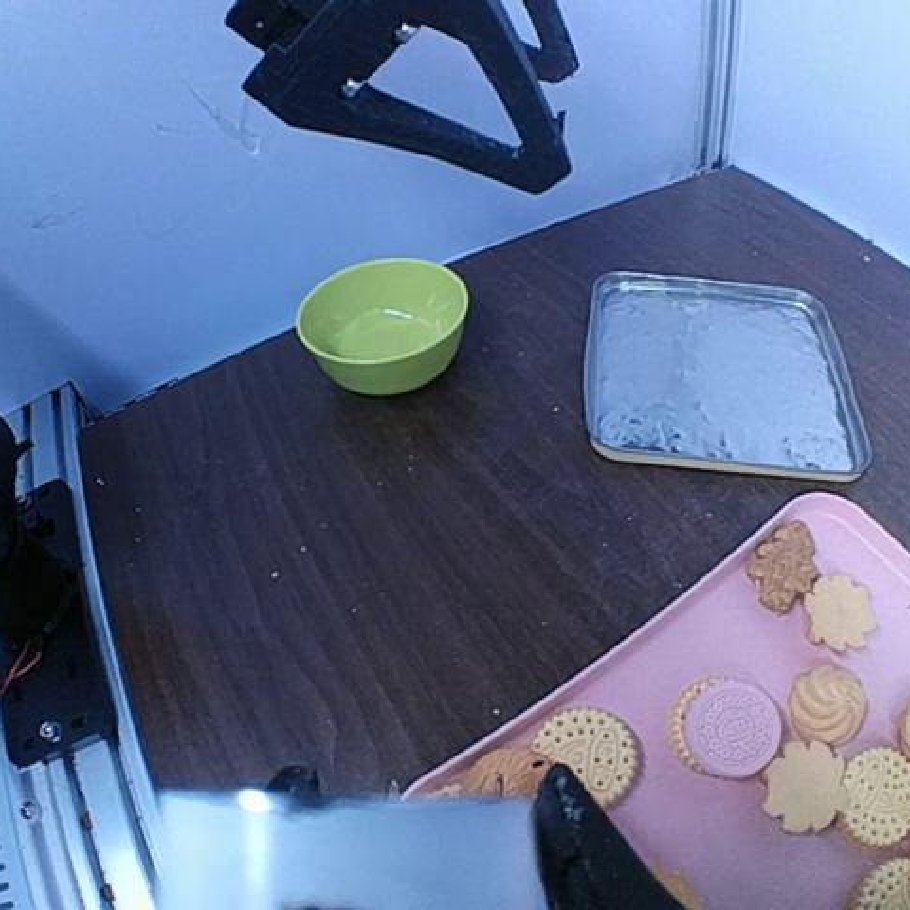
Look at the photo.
(1) am i left of the pink cookie
1. No 2. Yes
Solution: 2
(2) Could you work out how far sideways the hand must move to line up with the green bowl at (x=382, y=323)?
1. 27 millimetres to the right 2. 27 millimetres to the left
Solution: 2
(3) how far do I still have to push forward to be even with the green bowl
1. 1096 millimetres 2. 389 millimetres 3. 1840 millimetres 4. 653 millimetres
Solution: 2
(4) Along the gripper's pointing direction, would the pink cookie lie beyond a 49 millimetres advance?
1. No 2. Yes
Solution: 2
